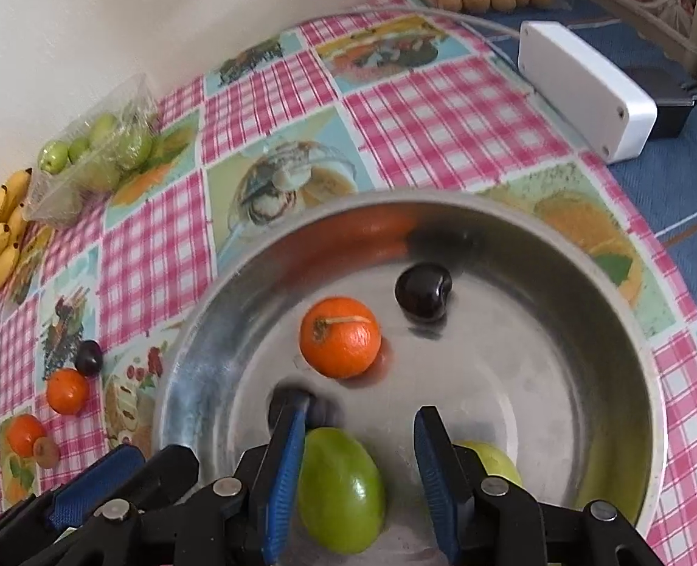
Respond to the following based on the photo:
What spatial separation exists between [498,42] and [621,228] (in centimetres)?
19.8

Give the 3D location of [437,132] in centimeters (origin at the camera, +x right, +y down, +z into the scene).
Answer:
(5.7, -9.9, 22.4)

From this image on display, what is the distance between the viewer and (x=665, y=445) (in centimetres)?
9.2

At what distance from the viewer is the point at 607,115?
0.531 ft

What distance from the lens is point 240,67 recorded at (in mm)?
345

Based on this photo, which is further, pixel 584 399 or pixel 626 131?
pixel 626 131

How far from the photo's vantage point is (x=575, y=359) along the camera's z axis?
0.460ft

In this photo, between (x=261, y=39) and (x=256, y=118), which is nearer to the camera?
(x=256, y=118)

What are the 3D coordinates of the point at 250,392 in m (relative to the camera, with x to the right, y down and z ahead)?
(-0.052, 0.057, 0.185)

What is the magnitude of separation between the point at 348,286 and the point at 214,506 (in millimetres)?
138

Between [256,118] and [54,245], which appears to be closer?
[256,118]

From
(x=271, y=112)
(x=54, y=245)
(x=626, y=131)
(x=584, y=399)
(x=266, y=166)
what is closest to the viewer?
(x=584, y=399)

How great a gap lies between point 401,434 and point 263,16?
0.435 m

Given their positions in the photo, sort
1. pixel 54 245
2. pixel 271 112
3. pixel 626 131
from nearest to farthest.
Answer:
pixel 626 131, pixel 271 112, pixel 54 245

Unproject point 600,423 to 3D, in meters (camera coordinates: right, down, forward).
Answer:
(0.108, 0.057, 0.124)

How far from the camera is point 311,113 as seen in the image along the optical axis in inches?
10.42

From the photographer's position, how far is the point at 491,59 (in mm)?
244

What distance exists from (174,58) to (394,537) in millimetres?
490

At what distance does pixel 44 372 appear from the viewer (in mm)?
257

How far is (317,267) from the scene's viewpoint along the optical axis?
192mm

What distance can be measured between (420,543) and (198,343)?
0.144 metres

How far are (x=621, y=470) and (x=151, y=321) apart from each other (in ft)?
0.916

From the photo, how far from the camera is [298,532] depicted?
0.149 meters
